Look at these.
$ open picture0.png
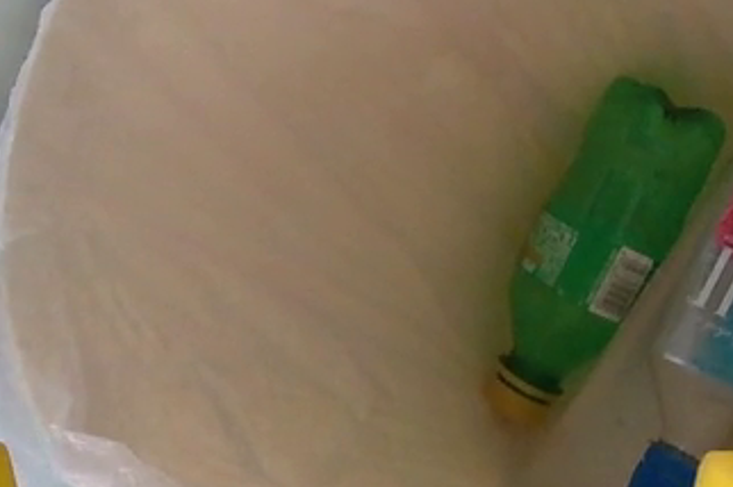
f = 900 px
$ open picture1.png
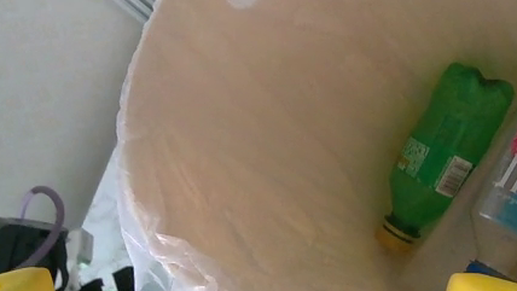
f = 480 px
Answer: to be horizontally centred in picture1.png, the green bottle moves left.
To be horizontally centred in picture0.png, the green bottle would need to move left.
